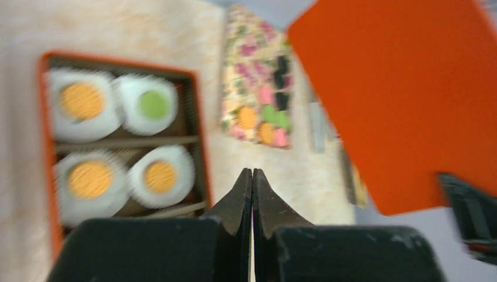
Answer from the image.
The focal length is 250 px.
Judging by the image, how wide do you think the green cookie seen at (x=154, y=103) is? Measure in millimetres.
Maybe 44 mm.
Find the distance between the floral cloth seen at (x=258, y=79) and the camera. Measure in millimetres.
I'd estimate 582 mm.
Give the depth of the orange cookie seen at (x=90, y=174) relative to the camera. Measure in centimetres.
Estimated at 32.0 cm.
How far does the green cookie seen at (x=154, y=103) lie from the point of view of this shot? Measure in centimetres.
Roughly 39.5 cm from the viewpoint.
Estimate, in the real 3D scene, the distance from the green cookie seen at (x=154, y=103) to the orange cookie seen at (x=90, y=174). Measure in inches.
I get 5.4 in.
